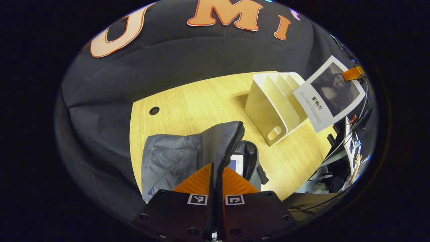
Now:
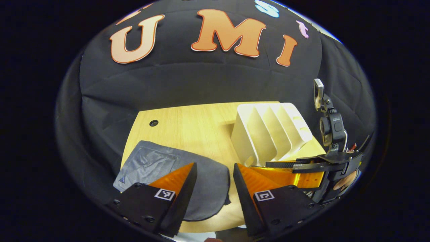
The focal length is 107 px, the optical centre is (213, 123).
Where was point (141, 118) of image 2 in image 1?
[138, 109]
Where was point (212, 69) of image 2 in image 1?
[211, 42]
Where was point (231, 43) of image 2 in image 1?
[230, 18]
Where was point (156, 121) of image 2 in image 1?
[157, 108]
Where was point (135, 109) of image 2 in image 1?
[128, 102]
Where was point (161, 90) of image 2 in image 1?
[155, 72]
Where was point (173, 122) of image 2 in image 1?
[176, 104]
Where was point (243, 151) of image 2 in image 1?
[263, 122]
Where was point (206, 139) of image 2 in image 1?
[220, 117]
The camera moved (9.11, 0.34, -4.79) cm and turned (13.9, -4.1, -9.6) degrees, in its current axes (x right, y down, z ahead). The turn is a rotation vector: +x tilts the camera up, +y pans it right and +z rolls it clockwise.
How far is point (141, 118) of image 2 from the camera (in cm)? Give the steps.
In image 1: (138, 109)
Lens distortion: too large to triangulate
Depth ≈ 57.4 cm
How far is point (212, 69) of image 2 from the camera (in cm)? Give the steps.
In image 1: (211, 42)
Lens distortion: too large to triangulate
Depth ≈ 51.0 cm
